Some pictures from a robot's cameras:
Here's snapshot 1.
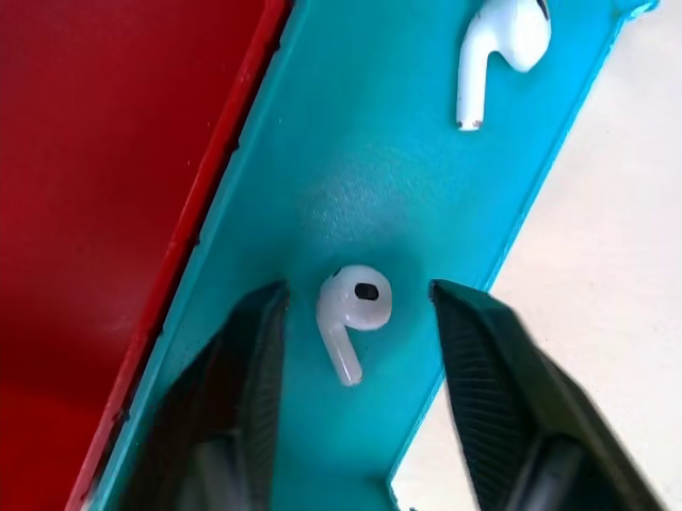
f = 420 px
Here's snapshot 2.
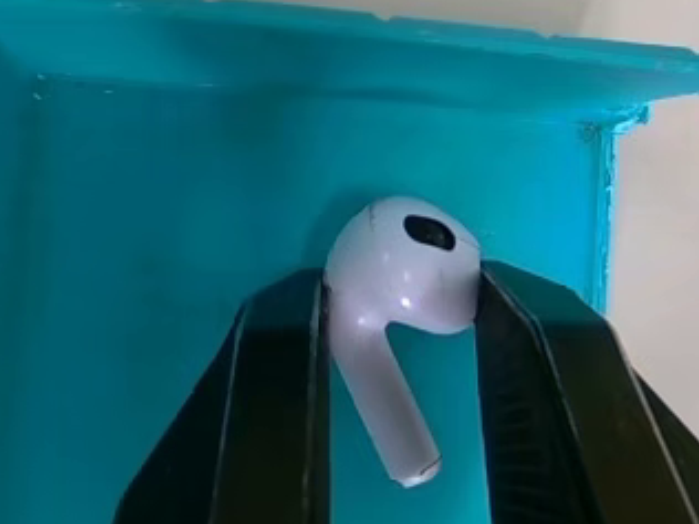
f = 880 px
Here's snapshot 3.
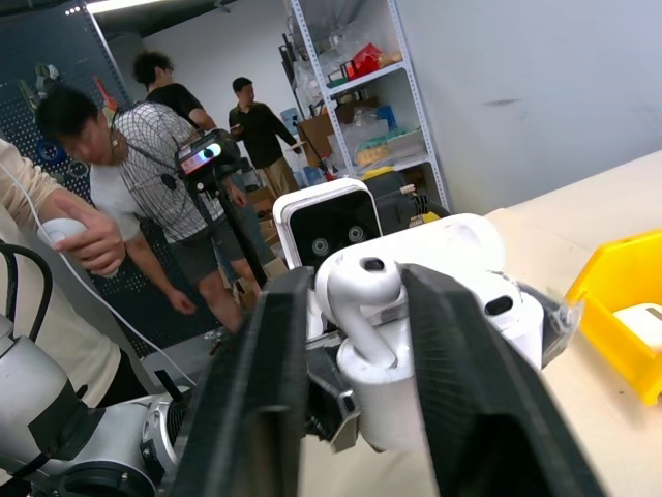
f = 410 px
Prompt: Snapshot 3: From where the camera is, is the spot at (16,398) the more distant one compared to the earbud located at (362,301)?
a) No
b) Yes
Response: b

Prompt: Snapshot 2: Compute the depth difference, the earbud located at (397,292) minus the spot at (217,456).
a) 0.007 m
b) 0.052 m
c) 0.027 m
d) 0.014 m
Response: c

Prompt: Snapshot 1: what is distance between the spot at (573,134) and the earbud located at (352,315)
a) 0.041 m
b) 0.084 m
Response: b

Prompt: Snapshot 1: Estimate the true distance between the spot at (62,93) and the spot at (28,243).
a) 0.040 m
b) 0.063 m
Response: a

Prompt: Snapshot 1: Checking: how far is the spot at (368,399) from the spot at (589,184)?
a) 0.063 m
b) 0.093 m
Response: b

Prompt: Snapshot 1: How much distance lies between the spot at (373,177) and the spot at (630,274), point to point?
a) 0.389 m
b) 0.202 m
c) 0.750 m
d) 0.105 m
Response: d

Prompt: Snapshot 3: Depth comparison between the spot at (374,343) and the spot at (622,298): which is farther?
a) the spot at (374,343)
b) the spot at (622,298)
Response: b

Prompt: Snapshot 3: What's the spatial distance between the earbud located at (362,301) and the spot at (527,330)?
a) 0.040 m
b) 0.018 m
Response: a

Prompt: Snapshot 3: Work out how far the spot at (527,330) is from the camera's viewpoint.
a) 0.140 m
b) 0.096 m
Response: b

